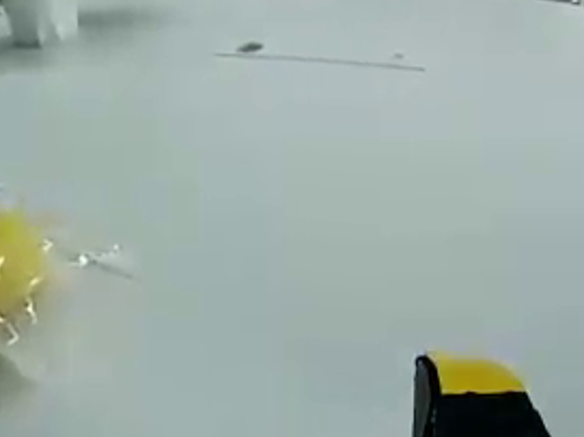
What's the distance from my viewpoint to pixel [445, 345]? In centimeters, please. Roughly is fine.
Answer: approximately 23cm
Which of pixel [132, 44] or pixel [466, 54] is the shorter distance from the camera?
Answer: pixel [466, 54]
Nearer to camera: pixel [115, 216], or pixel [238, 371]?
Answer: pixel [238, 371]
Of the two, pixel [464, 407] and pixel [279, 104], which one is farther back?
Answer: pixel [279, 104]
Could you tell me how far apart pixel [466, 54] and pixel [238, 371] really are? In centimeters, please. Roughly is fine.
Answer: approximately 54cm
